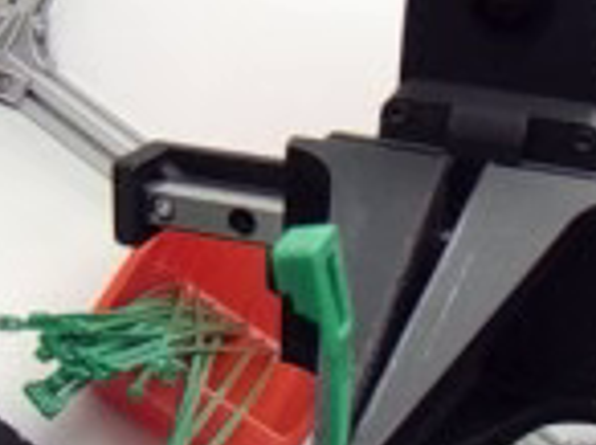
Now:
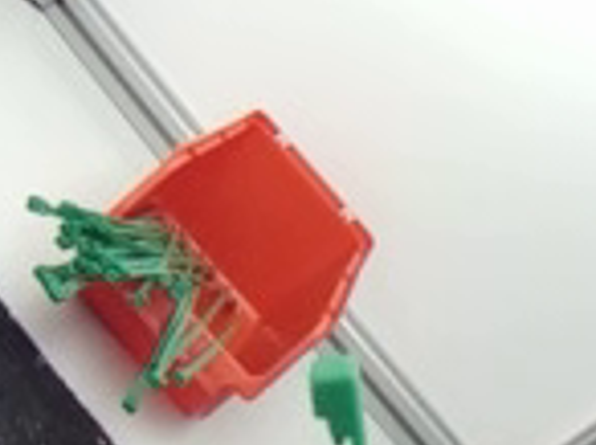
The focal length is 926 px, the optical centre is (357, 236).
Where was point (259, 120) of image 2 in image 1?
hidden
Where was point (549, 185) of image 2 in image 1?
hidden
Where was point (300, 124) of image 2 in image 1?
hidden
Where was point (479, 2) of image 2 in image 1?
out of view
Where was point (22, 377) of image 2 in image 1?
out of view
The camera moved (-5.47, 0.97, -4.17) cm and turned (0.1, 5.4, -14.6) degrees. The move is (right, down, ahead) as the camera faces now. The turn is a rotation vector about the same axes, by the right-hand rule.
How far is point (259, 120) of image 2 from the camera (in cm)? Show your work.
In image 1: hidden, so can't triangulate
Estimated depth ≈ 73.0 cm
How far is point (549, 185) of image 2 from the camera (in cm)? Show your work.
In image 1: hidden, so can't triangulate
Estimated depth ≈ 81.2 cm
